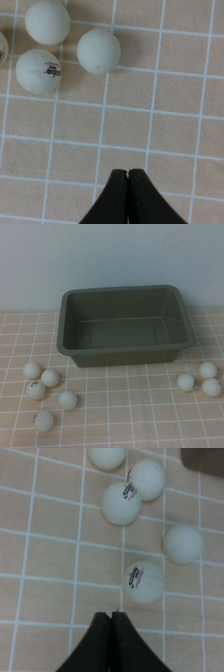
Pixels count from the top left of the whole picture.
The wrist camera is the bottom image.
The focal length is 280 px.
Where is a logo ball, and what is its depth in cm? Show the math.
Location: (143, 582)
Endpoints: (141, 604), (145, 560)
Size in the image = √((145 − 141)² + (604 − 560)²) = 44 px
Actual size ≈ 3.9 cm
Depth = focal length × actual size / size in the image = 280 × 3.9 / 44 = 24.8 cm
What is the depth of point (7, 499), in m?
0.25
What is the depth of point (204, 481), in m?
0.34
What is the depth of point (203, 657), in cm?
28.7
